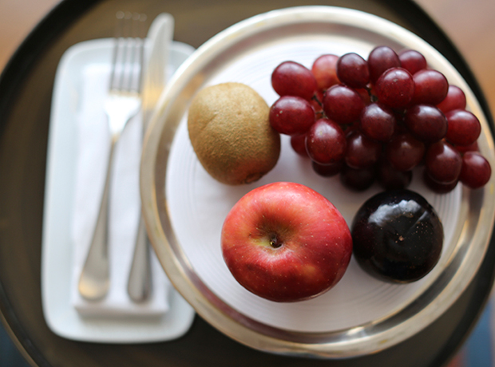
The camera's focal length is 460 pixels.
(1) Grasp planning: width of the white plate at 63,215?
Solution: 9.6 centimetres
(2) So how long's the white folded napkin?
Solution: 16.6 centimetres
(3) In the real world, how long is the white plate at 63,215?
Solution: 19.2 centimetres
